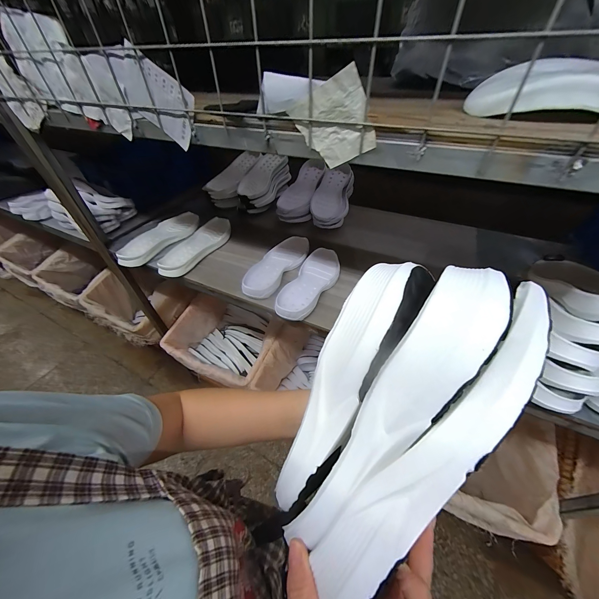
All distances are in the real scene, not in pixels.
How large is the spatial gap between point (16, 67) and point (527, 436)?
151.7 centimetres

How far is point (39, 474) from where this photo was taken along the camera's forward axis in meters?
0.158

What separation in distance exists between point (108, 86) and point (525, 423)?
4.238ft

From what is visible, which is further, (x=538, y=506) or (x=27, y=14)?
(x=538, y=506)

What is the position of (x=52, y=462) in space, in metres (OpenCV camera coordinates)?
(-0.162, 0.107, 0.166)

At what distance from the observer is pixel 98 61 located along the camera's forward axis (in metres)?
0.380

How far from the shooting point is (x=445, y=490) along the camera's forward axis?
149 millimetres

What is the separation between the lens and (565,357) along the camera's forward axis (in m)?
0.404

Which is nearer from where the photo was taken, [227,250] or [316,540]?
[316,540]

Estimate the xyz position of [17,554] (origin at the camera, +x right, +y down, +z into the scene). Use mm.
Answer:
(-147, 133, 131)

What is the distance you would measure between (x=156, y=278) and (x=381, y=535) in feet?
4.655

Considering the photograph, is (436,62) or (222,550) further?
(436,62)

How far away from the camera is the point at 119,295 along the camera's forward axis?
1.450 m

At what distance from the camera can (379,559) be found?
0.158m

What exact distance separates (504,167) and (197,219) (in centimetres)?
90.4

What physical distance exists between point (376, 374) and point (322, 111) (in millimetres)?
298

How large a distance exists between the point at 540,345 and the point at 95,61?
641 mm

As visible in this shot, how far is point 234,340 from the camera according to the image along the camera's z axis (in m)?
1.291

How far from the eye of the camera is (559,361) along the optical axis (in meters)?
0.409

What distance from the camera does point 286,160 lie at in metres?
1.025

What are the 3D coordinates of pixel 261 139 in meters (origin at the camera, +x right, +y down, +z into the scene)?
(-0.053, -0.224, 0.354)

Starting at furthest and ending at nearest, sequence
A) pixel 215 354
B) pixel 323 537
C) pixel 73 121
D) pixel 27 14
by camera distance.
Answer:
1. pixel 215 354
2. pixel 73 121
3. pixel 27 14
4. pixel 323 537

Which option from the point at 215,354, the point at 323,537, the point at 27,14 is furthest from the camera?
the point at 215,354
